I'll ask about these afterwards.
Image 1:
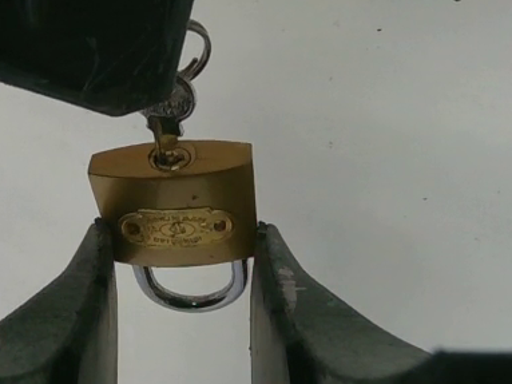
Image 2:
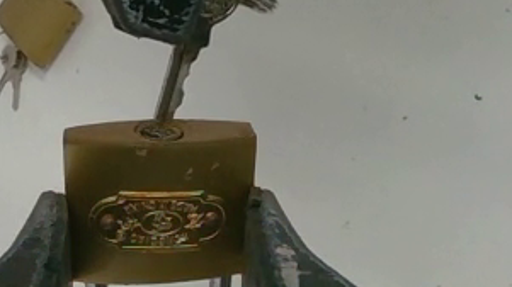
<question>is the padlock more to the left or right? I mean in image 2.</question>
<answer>left</answer>
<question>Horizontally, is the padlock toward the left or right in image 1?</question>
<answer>left</answer>
